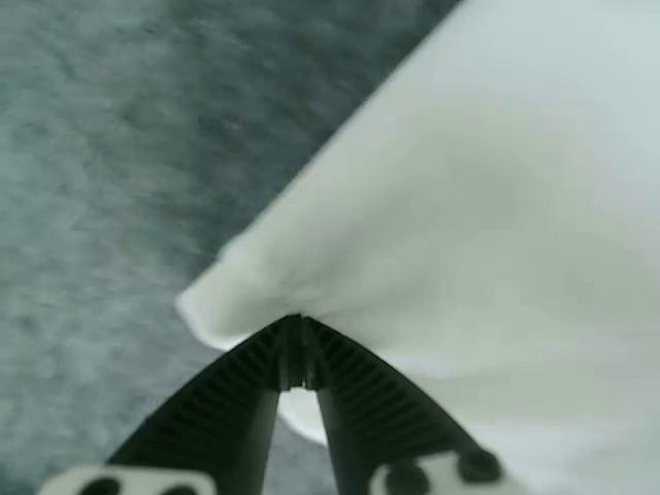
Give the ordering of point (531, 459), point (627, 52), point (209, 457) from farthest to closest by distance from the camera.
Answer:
point (531, 459) > point (627, 52) > point (209, 457)

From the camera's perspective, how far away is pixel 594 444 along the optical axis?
0.400 feet

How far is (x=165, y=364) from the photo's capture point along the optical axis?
0.136 m

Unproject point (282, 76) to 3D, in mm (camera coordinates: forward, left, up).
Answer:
(112, 11, 41)

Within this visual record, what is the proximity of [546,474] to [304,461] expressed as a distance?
6.8 cm

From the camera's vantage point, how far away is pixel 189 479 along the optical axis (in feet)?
0.241

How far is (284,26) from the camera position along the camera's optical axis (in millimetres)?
109

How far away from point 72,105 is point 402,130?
0.083 meters

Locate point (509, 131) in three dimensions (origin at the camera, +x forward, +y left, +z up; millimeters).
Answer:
(105, -41, 26)

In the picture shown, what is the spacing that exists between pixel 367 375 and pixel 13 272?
4.13 inches

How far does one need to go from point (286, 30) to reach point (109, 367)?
0.348 feet

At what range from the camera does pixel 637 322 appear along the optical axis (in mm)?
113

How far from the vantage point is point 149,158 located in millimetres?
120

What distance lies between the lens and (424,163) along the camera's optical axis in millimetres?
108

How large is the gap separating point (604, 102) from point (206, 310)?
111 millimetres

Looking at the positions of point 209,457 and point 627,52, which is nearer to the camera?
point 209,457

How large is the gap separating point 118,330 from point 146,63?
74 millimetres

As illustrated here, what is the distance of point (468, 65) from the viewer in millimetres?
107

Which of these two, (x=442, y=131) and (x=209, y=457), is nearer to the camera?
(x=209, y=457)

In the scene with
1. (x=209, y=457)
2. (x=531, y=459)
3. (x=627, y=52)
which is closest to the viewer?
(x=209, y=457)

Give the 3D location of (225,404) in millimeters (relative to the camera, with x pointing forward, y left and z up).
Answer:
(95, 21, -32)

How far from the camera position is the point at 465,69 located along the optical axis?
0.351ft

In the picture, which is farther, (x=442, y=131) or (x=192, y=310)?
(x=192, y=310)
